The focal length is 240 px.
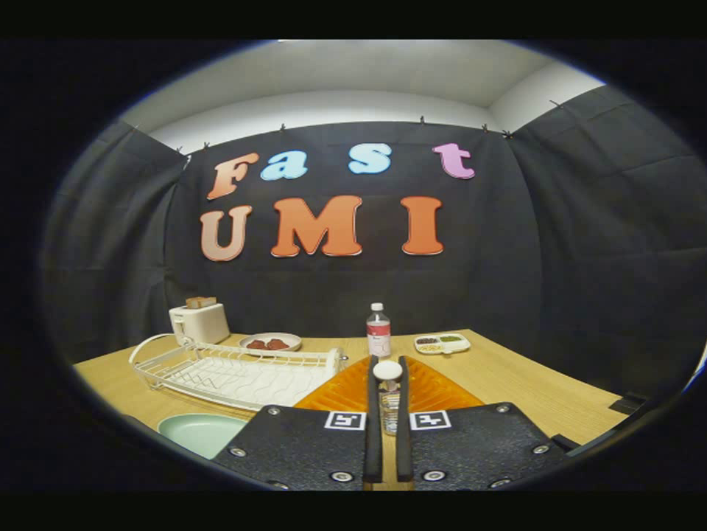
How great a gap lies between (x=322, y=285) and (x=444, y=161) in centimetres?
77.0

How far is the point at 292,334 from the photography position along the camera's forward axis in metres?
0.786

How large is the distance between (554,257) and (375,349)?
794 millimetres

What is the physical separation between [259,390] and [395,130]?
3.851 ft

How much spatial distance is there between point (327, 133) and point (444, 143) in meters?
0.532

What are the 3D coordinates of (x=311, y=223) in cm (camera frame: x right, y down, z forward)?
(-15.9, -18.0, 89.0)

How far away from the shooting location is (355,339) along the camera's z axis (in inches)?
31.22

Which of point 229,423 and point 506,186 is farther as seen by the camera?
point 506,186

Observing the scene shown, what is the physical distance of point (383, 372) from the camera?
11.4cm

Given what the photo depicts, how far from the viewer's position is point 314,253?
34.54 inches

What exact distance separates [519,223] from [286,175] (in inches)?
39.26

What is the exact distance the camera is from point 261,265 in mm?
892

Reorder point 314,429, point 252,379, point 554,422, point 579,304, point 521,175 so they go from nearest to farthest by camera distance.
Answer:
point 314,429 → point 554,422 → point 252,379 → point 579,304 → point 521,175

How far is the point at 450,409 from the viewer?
6.6 centimetres

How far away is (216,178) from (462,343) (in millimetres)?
1291

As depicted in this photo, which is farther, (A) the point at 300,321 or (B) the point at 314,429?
(A) the point at 300,321

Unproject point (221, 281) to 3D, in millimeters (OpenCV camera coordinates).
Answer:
(-557, 69, 904)

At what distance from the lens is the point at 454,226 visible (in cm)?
84.8

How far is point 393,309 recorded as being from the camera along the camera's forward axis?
83.3 centimetres

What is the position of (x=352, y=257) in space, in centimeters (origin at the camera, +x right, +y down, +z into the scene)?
(-0.5, -3.2, 86.3)

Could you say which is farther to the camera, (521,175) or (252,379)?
(521,175)

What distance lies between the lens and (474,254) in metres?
0.832

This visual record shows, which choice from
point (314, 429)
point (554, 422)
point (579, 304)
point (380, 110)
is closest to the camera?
point (314, 429)
